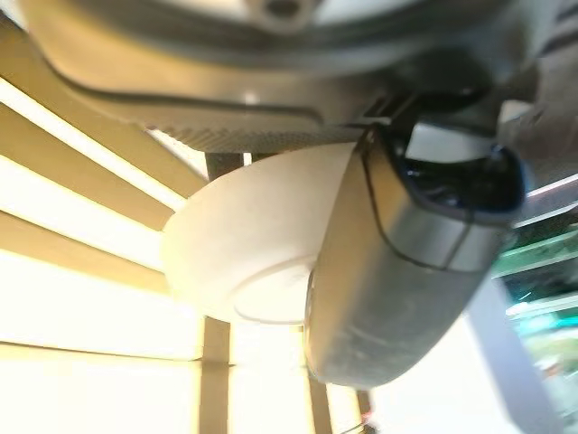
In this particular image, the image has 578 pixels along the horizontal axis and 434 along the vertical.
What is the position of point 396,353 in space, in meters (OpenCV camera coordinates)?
(0.022, 0.029, 0.064)

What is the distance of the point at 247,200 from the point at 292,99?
33 millimetres

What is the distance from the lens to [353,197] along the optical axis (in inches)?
2.11

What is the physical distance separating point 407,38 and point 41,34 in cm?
5.6

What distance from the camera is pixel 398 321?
56 millimetres

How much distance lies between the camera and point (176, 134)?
0.060m

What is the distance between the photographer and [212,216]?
80mm

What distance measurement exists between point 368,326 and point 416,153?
37 mm

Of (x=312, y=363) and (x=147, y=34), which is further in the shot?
(x=312, y=363)

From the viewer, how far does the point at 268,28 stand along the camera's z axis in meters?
0.039

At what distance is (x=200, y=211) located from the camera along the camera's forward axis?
81mm

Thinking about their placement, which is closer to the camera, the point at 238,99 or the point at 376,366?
the point at 238,99

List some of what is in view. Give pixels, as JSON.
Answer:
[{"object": "plate", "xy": [243, 250]}]

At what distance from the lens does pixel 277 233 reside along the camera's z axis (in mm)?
77

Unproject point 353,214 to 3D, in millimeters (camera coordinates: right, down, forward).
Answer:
(10, -3, 54)

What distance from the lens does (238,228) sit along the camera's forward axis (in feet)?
0.258

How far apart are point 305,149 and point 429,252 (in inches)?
1.53
